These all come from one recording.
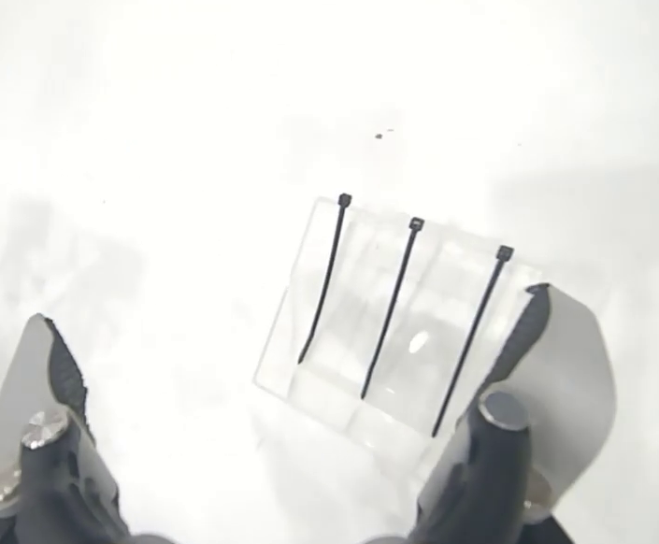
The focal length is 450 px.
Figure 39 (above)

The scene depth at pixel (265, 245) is 9 in.
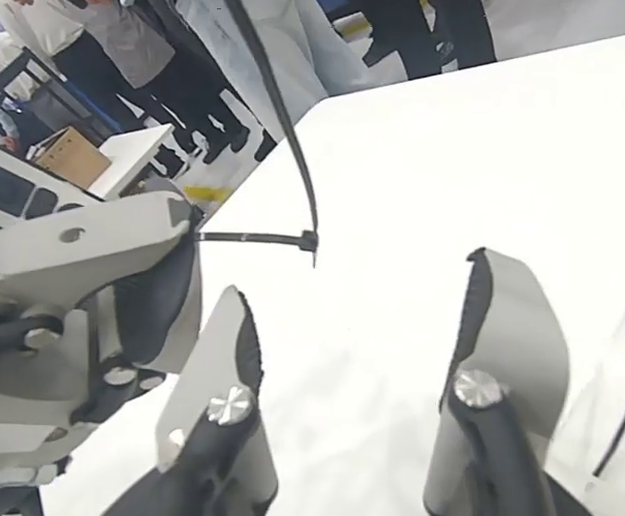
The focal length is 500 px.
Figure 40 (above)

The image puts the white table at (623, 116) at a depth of 12 in.
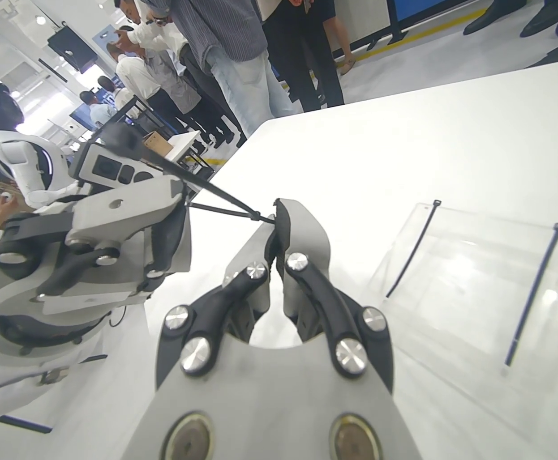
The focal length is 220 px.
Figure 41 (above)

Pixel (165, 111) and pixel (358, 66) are 87 in apart.
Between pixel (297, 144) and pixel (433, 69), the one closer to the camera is pixel (297, 144).
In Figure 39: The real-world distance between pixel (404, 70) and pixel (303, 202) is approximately 3 in.
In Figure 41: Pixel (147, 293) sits 5 in from the camera.
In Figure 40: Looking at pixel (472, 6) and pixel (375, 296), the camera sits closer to pixel (375, 296).
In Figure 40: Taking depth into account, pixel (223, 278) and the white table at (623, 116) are 15 in apart.
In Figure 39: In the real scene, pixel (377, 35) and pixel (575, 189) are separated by 5 in, point to point.
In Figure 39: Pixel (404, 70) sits 8 in from the camera.
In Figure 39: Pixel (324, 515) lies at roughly 9 in from the camera.
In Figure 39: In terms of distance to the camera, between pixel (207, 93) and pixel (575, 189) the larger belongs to pixel (207, 93).
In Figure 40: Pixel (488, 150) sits 14 in from the camera.
